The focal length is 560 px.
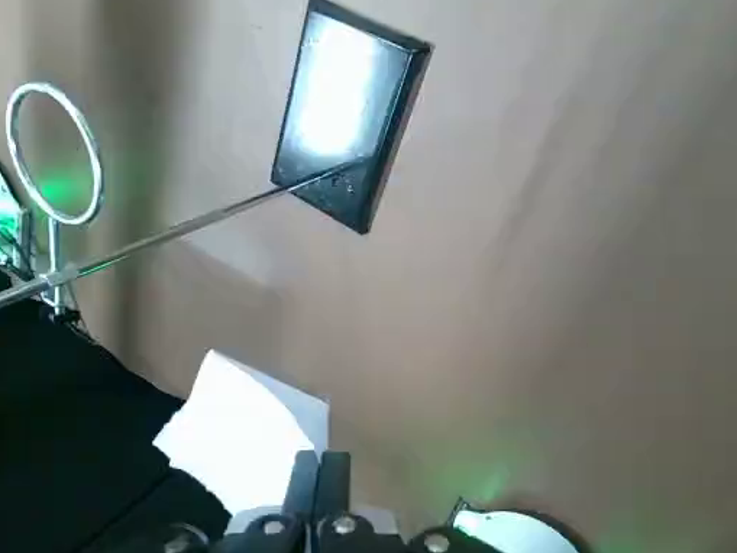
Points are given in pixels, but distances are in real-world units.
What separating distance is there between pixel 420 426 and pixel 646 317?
12.02 inches

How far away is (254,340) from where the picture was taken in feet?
2.609

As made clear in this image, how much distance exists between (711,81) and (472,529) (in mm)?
543

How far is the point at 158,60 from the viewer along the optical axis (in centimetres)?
67.7

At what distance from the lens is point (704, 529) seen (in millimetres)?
562

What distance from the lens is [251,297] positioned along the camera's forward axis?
2.497 feet

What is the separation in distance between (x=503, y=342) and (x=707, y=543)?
11.19 inches

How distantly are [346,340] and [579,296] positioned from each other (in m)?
0.292

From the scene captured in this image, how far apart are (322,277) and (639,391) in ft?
1.194

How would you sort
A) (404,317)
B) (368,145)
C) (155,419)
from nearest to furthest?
(368,145), (404,317), (155,419)

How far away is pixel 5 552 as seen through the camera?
2.446 feet

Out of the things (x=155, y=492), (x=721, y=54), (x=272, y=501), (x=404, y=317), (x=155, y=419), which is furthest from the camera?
(x=155, y=419)

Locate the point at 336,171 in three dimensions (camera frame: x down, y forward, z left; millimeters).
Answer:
(-110, 590, 34)

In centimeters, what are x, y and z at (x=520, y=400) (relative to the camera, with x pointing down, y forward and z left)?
(13.4, 61.0, -16.4)

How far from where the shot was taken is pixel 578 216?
1.649 ft

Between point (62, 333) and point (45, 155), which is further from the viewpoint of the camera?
point (62, 333)

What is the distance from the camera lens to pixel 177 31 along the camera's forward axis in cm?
64.4

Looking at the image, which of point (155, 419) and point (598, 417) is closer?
point (598, 417)

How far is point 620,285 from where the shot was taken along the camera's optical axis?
509 millimetres

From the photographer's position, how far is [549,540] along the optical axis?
625 millimetres

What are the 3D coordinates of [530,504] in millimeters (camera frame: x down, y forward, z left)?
(269, 660, -191)

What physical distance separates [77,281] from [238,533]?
0.993m

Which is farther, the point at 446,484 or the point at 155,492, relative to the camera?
the point at 155,492
